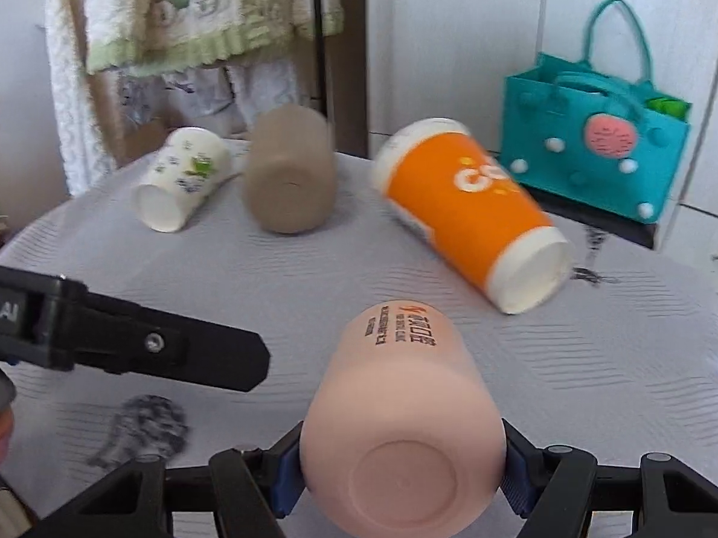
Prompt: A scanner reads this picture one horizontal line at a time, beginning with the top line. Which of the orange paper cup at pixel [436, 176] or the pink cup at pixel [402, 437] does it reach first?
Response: the orange paper cup

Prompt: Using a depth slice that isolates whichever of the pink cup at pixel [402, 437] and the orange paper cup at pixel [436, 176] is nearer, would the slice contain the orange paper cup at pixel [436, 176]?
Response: no

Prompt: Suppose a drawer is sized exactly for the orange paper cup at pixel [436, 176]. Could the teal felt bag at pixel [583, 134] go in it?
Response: no

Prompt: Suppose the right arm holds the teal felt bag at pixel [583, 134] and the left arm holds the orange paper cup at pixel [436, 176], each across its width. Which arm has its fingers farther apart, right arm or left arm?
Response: right arm

